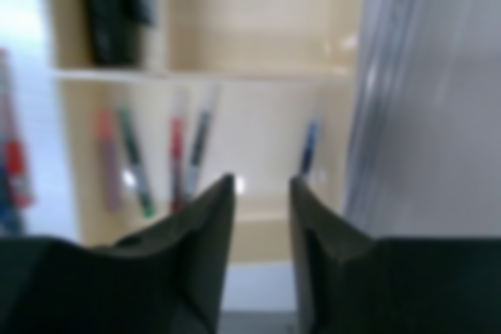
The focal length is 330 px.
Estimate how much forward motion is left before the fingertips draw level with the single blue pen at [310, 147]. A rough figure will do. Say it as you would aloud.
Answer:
five inches
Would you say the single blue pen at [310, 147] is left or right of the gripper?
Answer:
right
